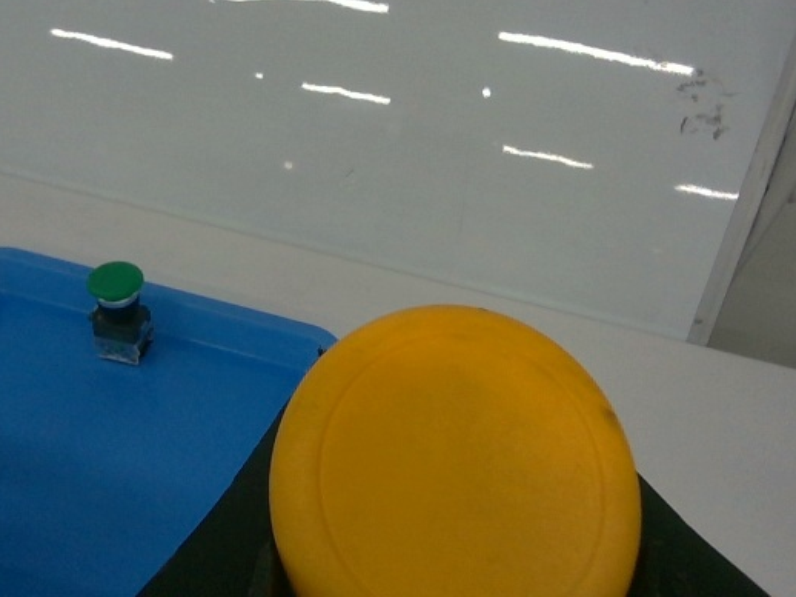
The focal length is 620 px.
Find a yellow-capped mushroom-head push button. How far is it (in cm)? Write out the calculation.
Position in the image: (451, 459)
Endpoints: (274, 451), (629, 451)
Size in the image = 629 − 274 = 355 px
Real size ≈ 3.9 cm
Distance = focal length × real size ÷ size in the image = 620 × 3.9 ÷ 355 = 6.8 cm
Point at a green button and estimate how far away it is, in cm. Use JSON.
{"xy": [112, 282], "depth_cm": 42.9}
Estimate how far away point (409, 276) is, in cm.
60.1
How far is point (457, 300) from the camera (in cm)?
58.7
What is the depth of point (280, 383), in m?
0.47
